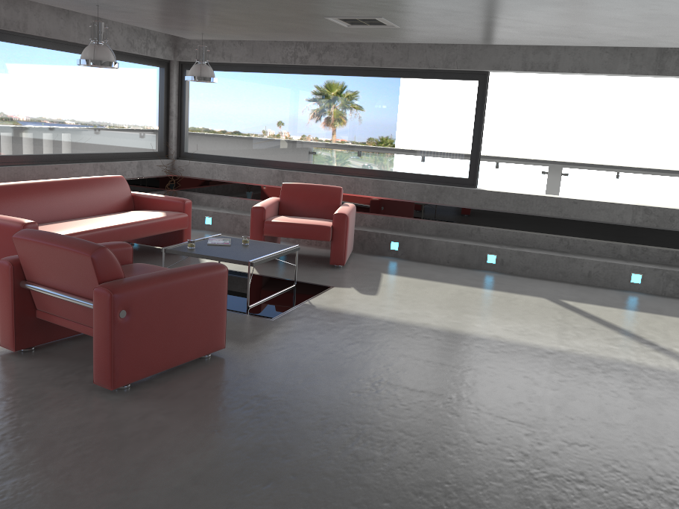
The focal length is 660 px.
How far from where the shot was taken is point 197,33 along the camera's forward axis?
7974mm

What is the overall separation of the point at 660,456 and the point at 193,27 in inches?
247

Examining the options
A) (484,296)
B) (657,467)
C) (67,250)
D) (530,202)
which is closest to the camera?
(657,467)

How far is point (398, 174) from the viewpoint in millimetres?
9110

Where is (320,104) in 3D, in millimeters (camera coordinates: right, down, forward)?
(-267, -2138, 9421)

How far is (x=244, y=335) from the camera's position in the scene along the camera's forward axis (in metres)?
5.21

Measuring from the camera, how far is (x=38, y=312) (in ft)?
14.7

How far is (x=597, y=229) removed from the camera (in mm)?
8164

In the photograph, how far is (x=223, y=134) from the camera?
1007 cm

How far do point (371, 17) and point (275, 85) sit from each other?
12.9 ft

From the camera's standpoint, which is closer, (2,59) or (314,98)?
(2,59)

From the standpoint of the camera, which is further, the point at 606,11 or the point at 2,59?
the point at 2,59

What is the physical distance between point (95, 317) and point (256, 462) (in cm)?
136

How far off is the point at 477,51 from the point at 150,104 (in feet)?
15.8

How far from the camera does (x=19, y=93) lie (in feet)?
24.9

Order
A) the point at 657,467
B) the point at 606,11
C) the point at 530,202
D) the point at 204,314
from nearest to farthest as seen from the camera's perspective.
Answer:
1. the point at 657,467
2. the point at 204,314
3. the point at 606,11
4. the point at 530,202

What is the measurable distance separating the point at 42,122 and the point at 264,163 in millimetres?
3133

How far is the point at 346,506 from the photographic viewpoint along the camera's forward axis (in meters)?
2.99

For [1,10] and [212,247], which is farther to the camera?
[1,10]

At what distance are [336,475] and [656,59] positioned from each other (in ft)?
21.7

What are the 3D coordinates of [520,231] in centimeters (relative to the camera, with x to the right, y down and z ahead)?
(232, -30, 851)

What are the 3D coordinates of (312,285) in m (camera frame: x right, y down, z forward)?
(-0.28, 0.33, 6.95)

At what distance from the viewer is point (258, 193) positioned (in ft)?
32.2
